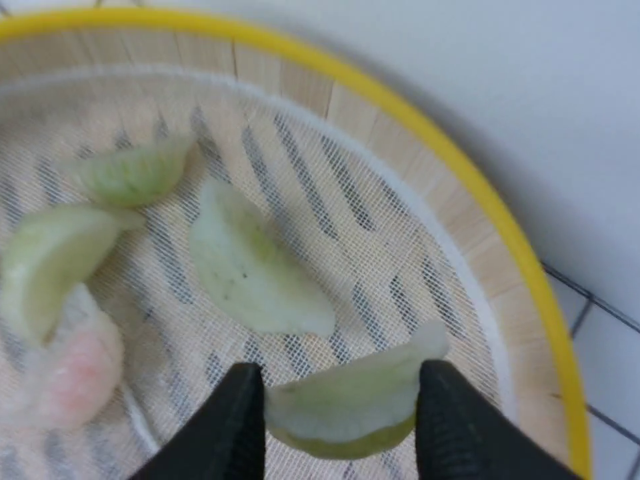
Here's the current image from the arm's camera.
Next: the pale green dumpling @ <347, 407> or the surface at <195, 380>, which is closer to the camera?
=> The pale green dumpling @ <347, 407> is closer.
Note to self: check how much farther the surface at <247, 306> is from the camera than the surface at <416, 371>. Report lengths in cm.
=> By about 8.1 cm.
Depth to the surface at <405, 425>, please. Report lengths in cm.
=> 10.8 cm or so.
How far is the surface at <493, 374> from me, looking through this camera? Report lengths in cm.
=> 21.0 cm, roughly.
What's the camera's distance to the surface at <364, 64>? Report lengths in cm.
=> Estimated at 20.5 cm.
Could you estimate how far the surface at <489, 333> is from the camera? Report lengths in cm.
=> I'd estimate 21.3 cm.
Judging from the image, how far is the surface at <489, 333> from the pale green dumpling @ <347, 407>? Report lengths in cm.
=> Around 12.0 cm, point to point.
